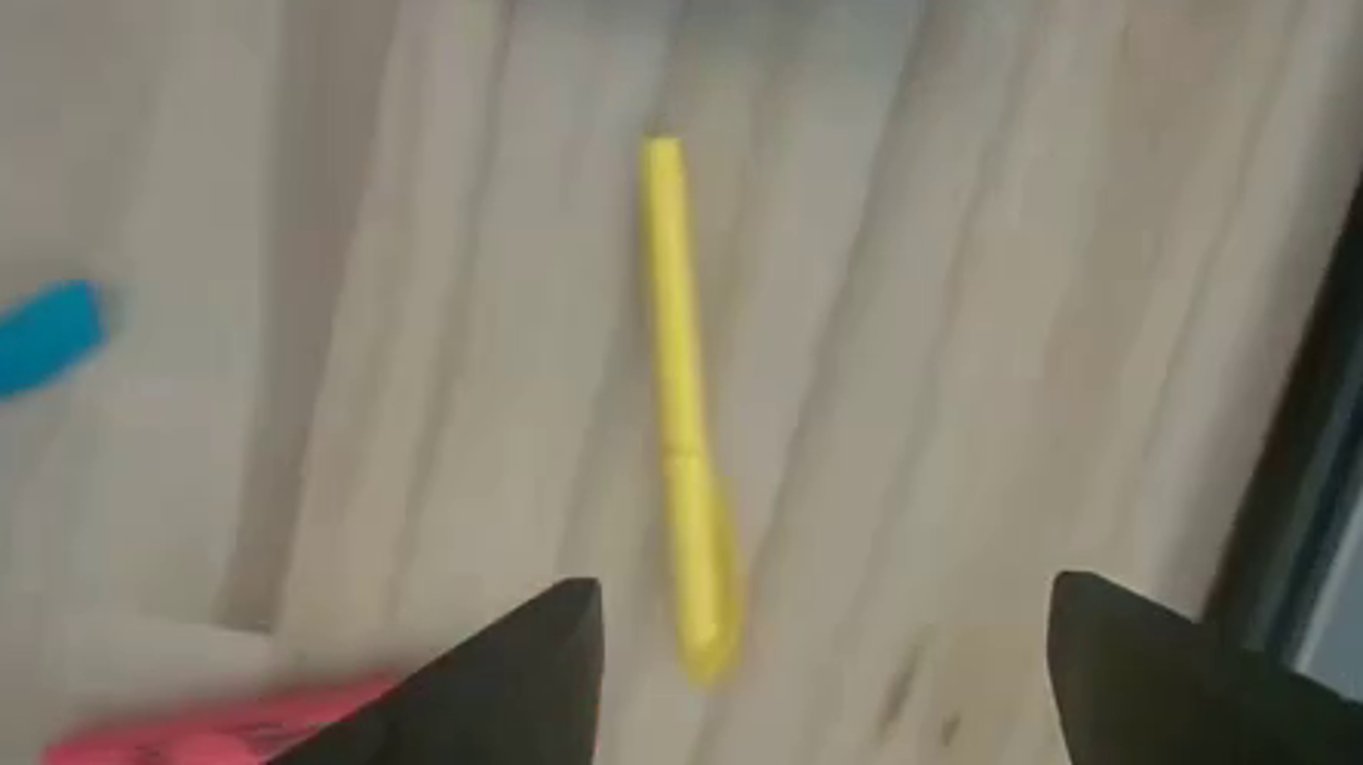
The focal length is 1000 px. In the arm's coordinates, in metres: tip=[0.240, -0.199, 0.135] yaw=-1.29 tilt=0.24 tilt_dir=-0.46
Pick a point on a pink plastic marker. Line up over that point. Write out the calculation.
Pink plastic marker: pixel (118, 763)
Spot straight below the gripper: (688, 418)
Offset right in the image ≈ -0.139 m
Offset up in the image ≈ -0.081 m
Image right, in the arm's axes = (cos(yaw), sin(yaw)) = (cos(-1.29), sin(-1.29)) = (0.277, -0.961)
Image up, in the arm's axes = (-sin(yaw), cos(yaw)) = (0.961, 0.277)
Move = offset right × image right + offset up × image up = -0.139 × (0.277, -0.961) + (-0.081) × (0.961, 0.277) = (-0.116, 0.111) m
New position = tip + move = (0.240, -0.199) + (-0.116, 0.111) = (0.124, -0.088) m
Distance to move = √((-0.116)² + 0.111²) = 0.161 m
Lined up before moving (within 0.02 m)? 0.161 ≥ 0.02, so no
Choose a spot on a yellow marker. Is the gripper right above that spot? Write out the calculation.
Yellow marker: pixel (698, 505)
Spot straight below the gripper: (688, 418)
Offset right in the image ≈ 0.002 m
Offset up in the image ≈ -0.022 m
Image right, in the arm's axes = (cos(yaw), sin(yaw)) = (cos(-1.29), sin(-1.29)) = (0.277, -0.961)
Image up, in the arm's axes = (-sin(yaw), cos(yaw)) = (0.961, 0.277)
Move = offset right × image right + offset up × image up = 0.002 × (0.277, -0.961) + (-0.022) × (0.961, 0.277) = (-0.021, -0.008) m
New position = tip + move = (0.240, -0.199) + (-0.021, -0.008) = (0.219, -0.207) m
Distance to move = √((-0.021)² + (-0.008)²) = 0.022 m
Lined up (within 0.02 m)? 0.022 ≥ 0.02, so no
